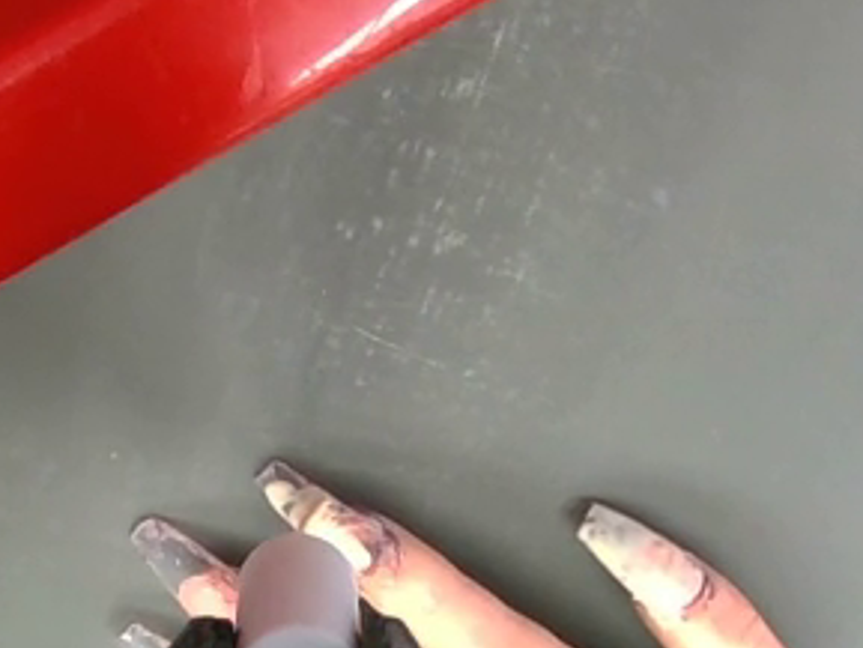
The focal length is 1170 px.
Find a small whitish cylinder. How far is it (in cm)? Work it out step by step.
Pixel: (297, 613)
Edge pixels: (240, 639), (353, 639)
Size in pixels = 353 - 240 = 113 px
Physical size: about 1.3 cm
Distance from the camera = focal length * physical size / size in pixels = 1170 * 1.3 / 113 = 13.5 cm
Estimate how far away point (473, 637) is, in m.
0.191
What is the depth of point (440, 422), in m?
0.190
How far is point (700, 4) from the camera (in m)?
0.162
